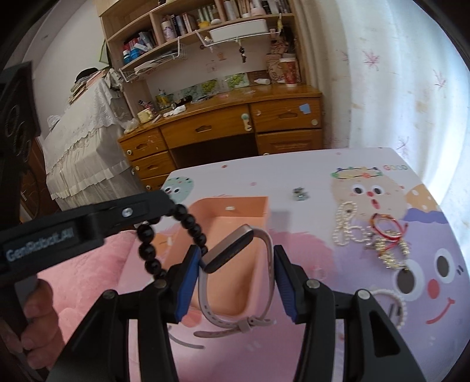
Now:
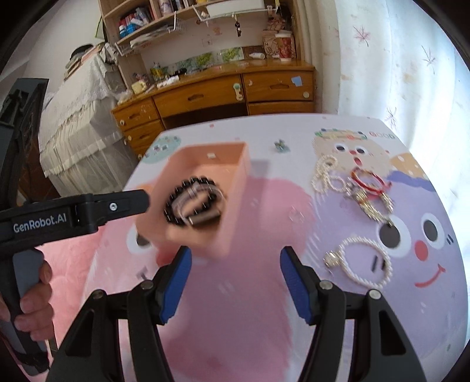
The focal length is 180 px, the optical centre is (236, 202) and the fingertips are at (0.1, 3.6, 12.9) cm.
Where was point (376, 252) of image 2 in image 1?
[393, 300]
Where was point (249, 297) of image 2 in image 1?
[276, 353]
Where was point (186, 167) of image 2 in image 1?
[203, 218]
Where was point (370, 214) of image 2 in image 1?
[389, 264]
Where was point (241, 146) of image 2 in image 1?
[263, 200]
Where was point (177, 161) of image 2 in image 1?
[194, 213]
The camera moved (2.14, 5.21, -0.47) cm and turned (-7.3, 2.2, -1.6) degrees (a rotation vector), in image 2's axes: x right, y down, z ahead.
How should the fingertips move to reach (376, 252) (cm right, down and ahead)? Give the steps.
Match in image 1: (393, 300)
Lens distortion: too large to triangulate
Estimated depth ≈ 16.8 cm
Right of the camera ≈ 17.6 cm
Down from the camera ≈ 6.3 cm
Offset = (right, down, depth) − fingertips = (17.6, 6.3, 16.8) − (0.1, 3.6, 12.9) = (17.5, 2.7, 3.9) cm
Between the fingers? no
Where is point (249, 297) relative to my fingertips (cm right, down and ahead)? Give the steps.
Match in image 1: (276, 353)
Lens distortion: too large to triangulate
Estimated depth ≈ 17.5 cm
Right of the camera ≈ 1.4 cm
Down from the camera ≈ 10.3 cm
Offset = (right, down, depth) − fingertips = (1.4, 10.3, 17.5) − (0.1, 3.6, 12.9) = (1.3, 6.7, 4.6) cm
Between the fingers? no
